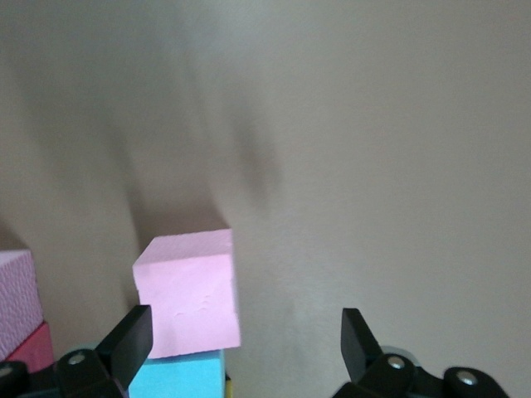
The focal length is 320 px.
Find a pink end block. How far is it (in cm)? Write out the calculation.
Location: (183, 273)
Opposite edges: (140, 299), (235, 288)
Size in the image = sqrt((235 - 140)^2 + (299 - 288)^2) = 96 px
Physical size ≈ 5.6 cm
Distance = focal length * physical size / size in the image = 320 * 5.6 / 96 = 18.7 cm
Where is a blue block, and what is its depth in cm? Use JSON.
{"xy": [194, 375], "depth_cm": 20.2}
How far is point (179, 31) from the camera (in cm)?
22.6
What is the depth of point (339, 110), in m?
0.248
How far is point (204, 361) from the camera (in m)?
0.202
